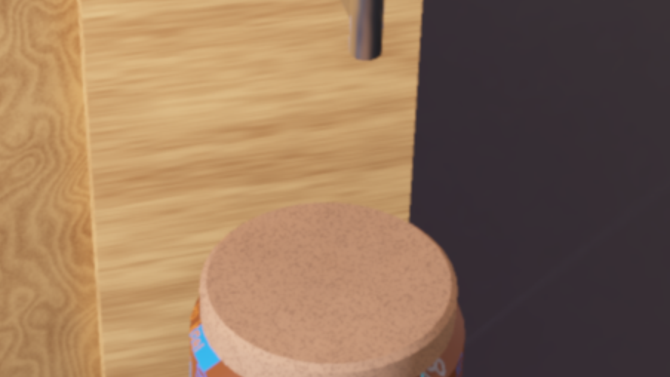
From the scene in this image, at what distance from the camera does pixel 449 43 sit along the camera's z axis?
98.7cm

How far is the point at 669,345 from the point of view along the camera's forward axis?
816 millimetres

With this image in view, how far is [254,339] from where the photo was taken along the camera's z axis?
0.59 m

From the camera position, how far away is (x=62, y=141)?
26.62 inches

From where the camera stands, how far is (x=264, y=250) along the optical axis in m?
0.63

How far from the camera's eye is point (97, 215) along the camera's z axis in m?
0.69
